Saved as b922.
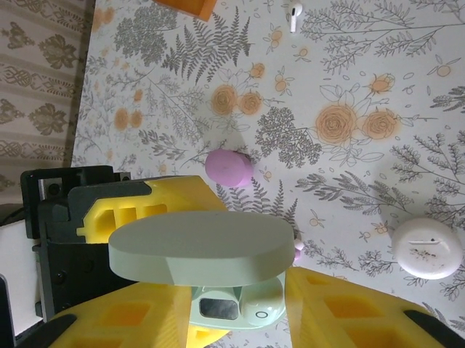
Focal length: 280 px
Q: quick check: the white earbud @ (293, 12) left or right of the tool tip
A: right
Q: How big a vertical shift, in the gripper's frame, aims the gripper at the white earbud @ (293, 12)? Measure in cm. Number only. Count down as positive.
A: -10
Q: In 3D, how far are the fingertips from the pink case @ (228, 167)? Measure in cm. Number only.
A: 24
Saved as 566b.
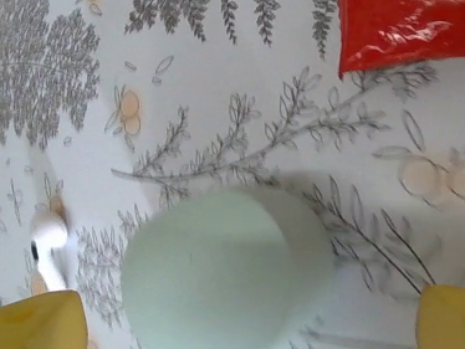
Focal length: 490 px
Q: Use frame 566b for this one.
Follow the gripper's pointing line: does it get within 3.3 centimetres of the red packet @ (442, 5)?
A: Nope
